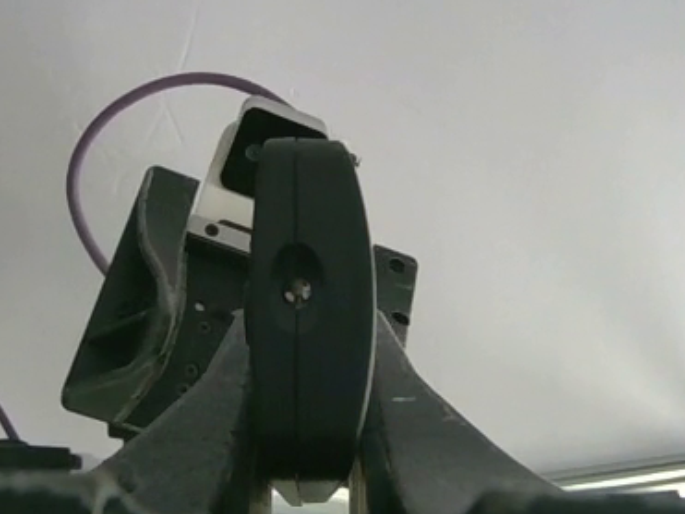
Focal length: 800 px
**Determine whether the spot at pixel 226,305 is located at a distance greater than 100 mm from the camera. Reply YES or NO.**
YES

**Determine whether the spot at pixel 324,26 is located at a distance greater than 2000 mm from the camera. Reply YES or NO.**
NO

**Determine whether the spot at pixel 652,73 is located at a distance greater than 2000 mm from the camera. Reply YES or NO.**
NO

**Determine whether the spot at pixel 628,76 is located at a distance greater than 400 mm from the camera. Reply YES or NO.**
YES

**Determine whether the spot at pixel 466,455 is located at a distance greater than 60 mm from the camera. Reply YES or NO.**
YES

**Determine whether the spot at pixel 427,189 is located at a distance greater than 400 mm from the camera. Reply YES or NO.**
YES

